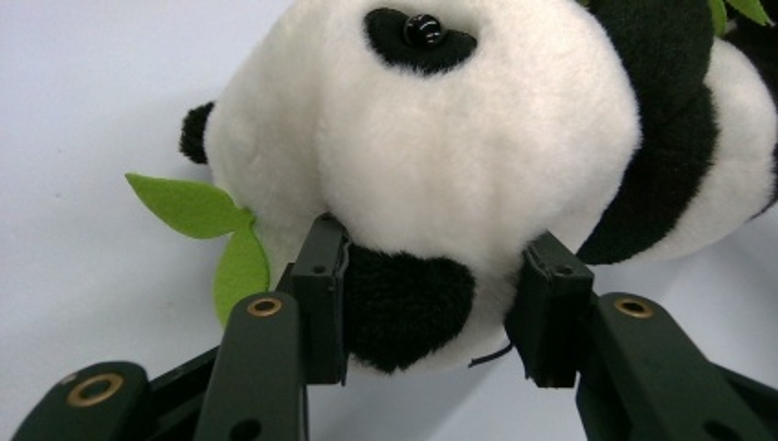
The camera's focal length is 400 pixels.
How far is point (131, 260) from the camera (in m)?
0.141
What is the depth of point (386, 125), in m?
0.099
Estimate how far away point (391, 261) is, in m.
0.089
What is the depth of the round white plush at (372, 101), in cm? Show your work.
True size ≈ 7.8 cm
Edges: (275, 28), (541, 230)
Size in the image = √((541 - 275)² + (230 - 28)²) = 334 px
Distance from the camera = focal length × true size / size in the image = 400 × 7.8 / 334 = 9.3 cm
